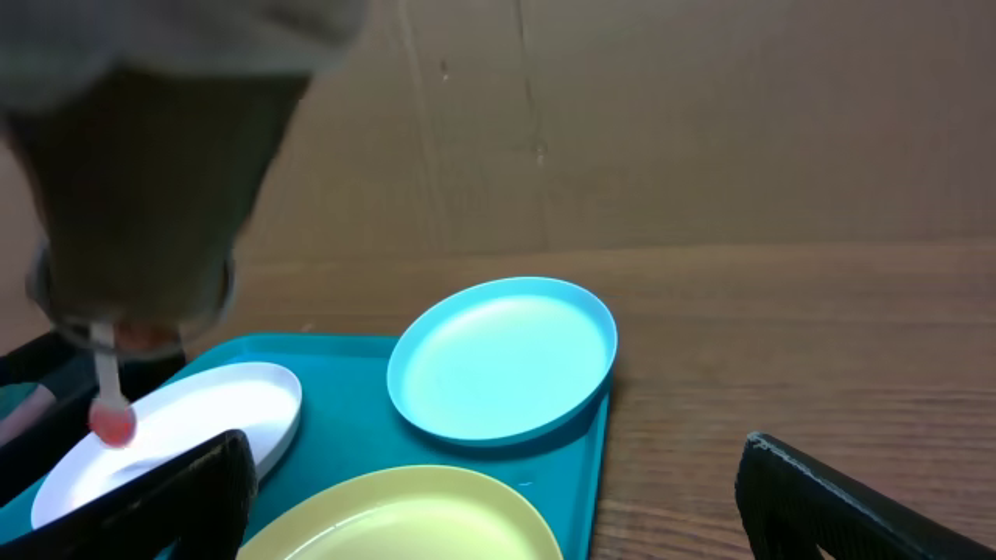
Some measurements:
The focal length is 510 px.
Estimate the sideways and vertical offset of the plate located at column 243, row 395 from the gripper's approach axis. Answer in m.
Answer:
left: 0.221 meters and down: 0.205 meters
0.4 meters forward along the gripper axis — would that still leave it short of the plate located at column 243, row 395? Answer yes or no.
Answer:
no
